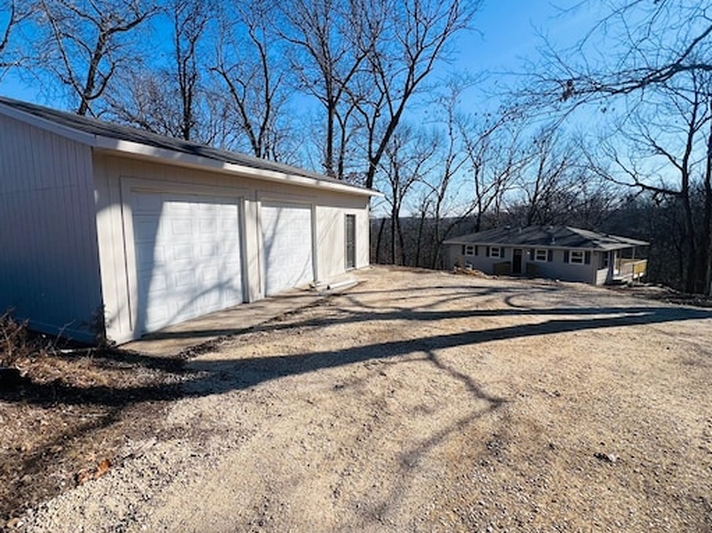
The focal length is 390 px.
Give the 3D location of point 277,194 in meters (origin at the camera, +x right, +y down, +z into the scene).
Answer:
(-1.71, -1.58, 8.18)

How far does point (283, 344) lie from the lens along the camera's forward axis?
4.92m

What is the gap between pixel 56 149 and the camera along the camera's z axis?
15.4 feet

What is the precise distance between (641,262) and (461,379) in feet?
90.1

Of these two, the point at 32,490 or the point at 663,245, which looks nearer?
the point at 32,490

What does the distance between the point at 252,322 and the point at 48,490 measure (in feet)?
12.8

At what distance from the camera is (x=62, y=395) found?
3.23m

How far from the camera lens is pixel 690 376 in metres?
4.12

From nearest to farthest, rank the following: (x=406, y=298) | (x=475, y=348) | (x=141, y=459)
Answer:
(x=141, y=459) → (x=475, y=348) → (x=406, y=298)

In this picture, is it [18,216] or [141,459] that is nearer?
[141,459]

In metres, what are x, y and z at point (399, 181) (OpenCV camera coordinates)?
(2.76, -5.70, 25.94)

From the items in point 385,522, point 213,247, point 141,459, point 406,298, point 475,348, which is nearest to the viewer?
point 385,522

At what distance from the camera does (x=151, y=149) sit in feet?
15.7

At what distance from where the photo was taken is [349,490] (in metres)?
2.27

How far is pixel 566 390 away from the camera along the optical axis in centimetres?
373

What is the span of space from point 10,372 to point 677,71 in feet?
34.2

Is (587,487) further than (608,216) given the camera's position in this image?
No

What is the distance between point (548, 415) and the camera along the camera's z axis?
10.6 ft

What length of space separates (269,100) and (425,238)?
18.4 m

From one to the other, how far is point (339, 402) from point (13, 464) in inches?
91.0

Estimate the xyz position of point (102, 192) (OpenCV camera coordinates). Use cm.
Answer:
(-320, -94, 456)

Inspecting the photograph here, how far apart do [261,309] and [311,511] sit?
5.03 metres

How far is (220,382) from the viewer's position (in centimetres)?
376
